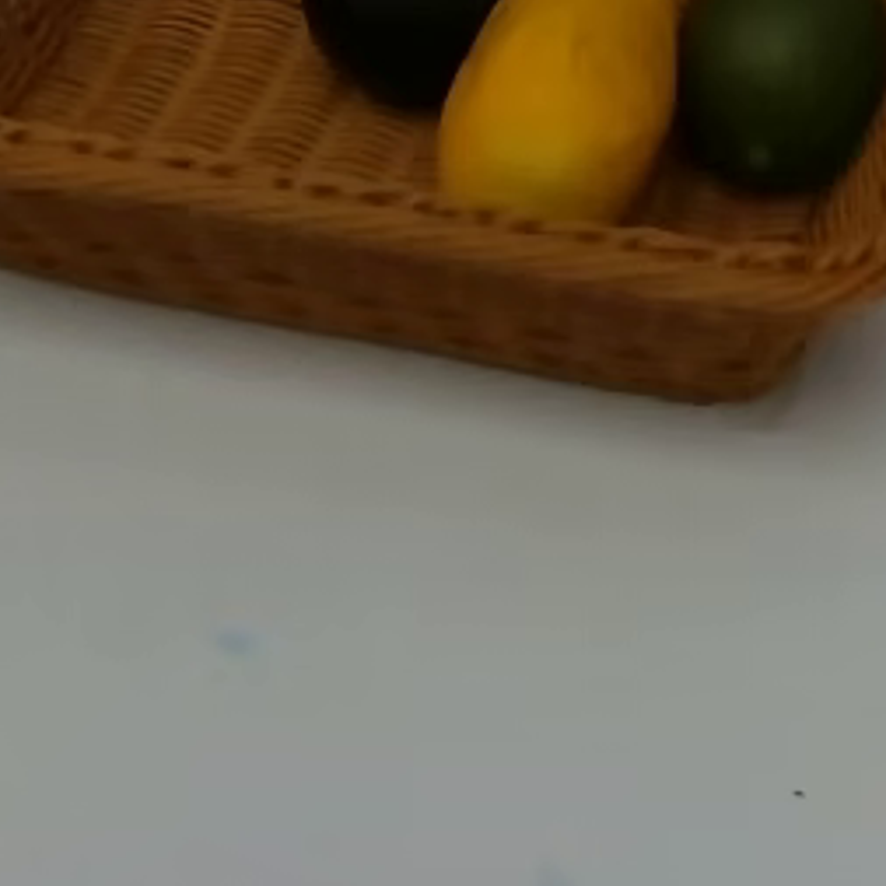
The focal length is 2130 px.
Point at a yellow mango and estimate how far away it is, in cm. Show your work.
Pixel: (558, 110)
Edge pixels: (472, 55), (672, 85)
Size in pixels = √((672 - 472)² + (85 - 55)²) = 202 px
Physical size ≈ 5.4 cm
Depth = focal length × physical size / size in pixels = 2130 × 5.4 / 202 = 56.9 cm
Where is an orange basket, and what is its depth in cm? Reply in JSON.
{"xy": [68, 43], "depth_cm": 66.3}
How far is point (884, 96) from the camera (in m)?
0.59
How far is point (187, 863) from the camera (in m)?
0.47
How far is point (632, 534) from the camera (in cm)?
54.2
